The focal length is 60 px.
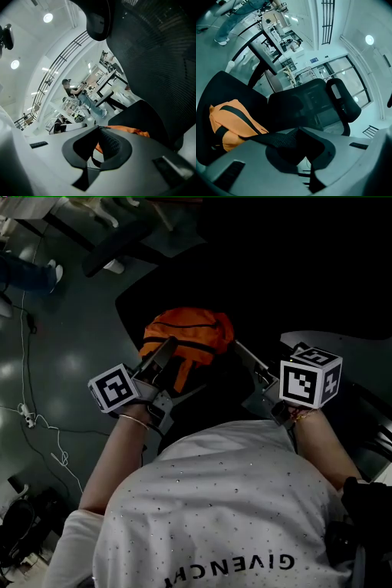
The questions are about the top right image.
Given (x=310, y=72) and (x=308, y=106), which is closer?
(x=308, y=106)

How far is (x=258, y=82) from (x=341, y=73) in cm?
396.0

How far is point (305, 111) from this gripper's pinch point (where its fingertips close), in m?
0.287

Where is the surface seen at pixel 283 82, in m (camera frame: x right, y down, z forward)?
(-0.499, -0.701, 2.566)

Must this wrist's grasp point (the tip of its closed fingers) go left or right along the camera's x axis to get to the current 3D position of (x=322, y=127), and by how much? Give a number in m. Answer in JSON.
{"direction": "right", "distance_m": 0.161}

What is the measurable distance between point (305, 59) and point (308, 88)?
11.157 ft

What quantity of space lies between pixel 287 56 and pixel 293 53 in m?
0.355

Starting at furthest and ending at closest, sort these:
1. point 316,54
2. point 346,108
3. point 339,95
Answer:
point 316,54
point 339,95
point 346,108

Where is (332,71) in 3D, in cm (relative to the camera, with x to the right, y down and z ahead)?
(221.4, -153.4, 273.3)

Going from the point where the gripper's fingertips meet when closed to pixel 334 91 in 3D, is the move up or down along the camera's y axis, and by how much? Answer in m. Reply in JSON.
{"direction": "up", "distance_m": 0.104}

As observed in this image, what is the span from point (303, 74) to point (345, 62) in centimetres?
292.3

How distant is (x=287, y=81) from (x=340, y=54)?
367.4 cm

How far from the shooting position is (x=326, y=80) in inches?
114.18

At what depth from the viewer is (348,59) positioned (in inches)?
93.80

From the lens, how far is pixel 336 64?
2.675 m

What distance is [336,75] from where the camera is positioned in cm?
269.1

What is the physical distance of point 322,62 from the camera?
2.752m

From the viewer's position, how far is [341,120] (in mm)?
298

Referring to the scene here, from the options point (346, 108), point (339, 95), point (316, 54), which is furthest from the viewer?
point (316, 54)

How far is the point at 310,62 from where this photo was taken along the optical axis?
2.933m

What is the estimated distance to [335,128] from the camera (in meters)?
0.288

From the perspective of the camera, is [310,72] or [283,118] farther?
[310,72]

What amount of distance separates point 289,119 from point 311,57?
372.7 centimetres

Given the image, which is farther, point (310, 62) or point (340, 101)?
point (310, 62)

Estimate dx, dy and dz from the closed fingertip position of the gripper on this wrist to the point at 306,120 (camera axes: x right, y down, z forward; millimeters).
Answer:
(64, 95, 250)

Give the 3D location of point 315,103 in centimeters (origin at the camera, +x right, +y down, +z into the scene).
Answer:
(15.3, 3.8, 40.0)

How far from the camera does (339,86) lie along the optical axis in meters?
0.359
